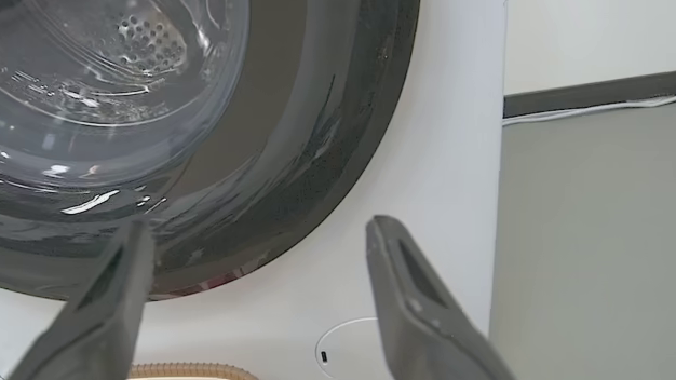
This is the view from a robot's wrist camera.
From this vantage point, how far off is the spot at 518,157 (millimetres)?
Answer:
Close to 938 mm.
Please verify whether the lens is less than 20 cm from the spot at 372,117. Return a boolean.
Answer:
false
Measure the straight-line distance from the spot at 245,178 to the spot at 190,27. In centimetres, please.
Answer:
Straight line: 11.5 cm.
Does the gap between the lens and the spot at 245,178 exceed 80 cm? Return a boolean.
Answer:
false
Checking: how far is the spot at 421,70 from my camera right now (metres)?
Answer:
The spot at 421,70 sits about 0.381 m away.
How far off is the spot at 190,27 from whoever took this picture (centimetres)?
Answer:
Roughly 36.3 cm.
